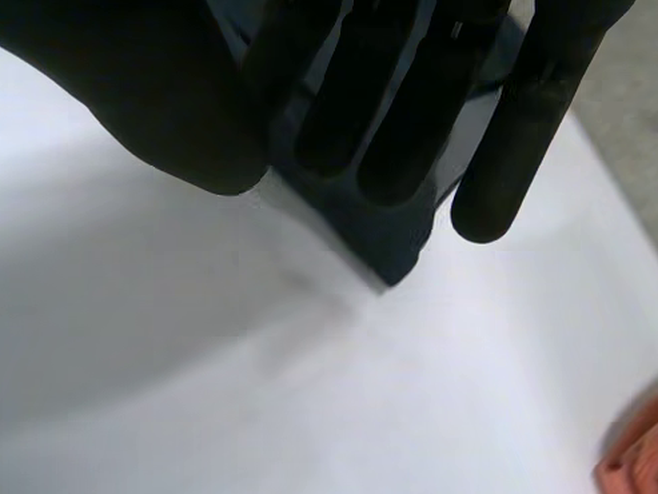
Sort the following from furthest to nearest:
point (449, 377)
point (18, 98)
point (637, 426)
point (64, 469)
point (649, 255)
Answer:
point (649, 255) → point (637, 426) → point (449, 377) → point (18, 98) → point (64, 469)

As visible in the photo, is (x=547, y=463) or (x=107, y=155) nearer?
(x=107, y=155)

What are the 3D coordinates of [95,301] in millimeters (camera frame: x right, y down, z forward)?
(-74, 17, 166)

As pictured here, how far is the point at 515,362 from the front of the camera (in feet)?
0.982

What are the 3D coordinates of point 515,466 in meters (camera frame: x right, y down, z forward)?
(0.091, 0.107, 0.261)

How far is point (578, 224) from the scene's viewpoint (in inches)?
18.11

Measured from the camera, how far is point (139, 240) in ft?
0.602

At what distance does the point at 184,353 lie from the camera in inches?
6.95

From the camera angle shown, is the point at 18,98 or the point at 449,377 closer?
the point at 18,98

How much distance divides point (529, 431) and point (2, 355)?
0.247 meters

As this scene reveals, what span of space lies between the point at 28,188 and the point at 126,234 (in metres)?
0.034

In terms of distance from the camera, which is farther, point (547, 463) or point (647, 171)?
point (647, 171)

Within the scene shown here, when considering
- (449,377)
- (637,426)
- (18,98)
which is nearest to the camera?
(18,98)

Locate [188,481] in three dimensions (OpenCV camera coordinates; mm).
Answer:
(-43, 71, 161)

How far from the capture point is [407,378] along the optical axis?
0.238 m

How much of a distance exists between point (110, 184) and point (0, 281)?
0.164ft

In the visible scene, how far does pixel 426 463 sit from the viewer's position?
0.735 ft

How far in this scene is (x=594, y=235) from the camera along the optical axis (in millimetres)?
474

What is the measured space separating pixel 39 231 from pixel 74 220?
0.011m

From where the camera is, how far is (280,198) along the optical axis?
0.773ft

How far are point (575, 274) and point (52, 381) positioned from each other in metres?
0.373

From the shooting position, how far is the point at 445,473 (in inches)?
9.00

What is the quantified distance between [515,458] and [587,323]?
0.160m
